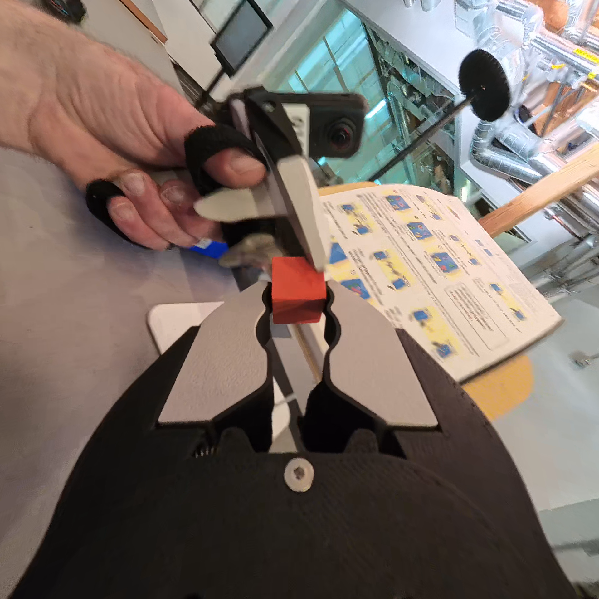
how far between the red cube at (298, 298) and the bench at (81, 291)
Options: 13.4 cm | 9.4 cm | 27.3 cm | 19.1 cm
27.3 cm
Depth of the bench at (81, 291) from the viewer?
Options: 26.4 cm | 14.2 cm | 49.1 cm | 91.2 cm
26.4 cm
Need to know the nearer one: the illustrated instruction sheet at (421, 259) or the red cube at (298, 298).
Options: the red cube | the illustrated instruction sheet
the red cube
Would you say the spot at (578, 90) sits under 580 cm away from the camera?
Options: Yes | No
Yes
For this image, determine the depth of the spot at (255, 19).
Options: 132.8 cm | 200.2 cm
132.8 cm
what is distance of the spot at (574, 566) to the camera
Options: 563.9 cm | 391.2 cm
391.2 cm
